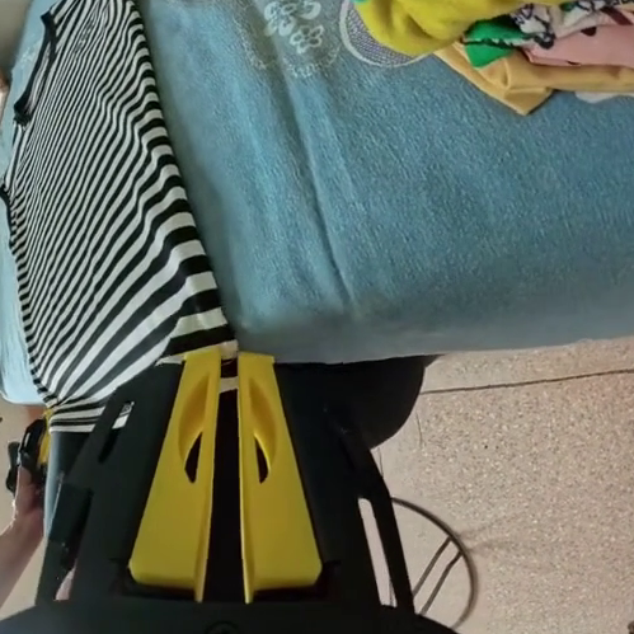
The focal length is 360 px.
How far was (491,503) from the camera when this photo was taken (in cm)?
69.0

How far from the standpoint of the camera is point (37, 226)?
0.448 meters

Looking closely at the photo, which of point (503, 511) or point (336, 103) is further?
point (503, 511)

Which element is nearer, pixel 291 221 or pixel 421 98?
pixel 421 98

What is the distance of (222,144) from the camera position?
0.201 metres

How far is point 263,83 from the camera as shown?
181 mm

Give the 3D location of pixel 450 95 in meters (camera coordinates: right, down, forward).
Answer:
(0.058, -0.089, 0.130)

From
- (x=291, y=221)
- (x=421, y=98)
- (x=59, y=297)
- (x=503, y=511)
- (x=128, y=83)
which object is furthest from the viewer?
(x=503, y=511)

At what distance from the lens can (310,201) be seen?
168 millimetres

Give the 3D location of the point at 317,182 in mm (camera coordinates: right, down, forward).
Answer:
(2, -63, 166)

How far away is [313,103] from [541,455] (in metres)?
0.751

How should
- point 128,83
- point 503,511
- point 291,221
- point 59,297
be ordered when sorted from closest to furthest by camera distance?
point 291,221 < point 128,83 < point 59,297 < point 503,511

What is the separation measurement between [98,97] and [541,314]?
0.426 meters

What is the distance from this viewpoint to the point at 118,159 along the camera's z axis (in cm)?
27.3

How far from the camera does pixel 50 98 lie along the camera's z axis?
0.414 metres

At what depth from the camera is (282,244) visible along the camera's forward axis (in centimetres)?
17.9

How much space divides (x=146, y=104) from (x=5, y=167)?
82.7 cm

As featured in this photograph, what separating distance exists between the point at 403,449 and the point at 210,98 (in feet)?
2.701

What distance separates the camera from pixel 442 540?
0.753 metres

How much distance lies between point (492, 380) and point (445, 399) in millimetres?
115

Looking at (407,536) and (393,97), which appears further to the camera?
(407,536)

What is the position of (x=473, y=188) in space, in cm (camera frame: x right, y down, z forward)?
(6.2, -5.0, 13.2)

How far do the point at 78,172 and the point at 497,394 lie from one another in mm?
807
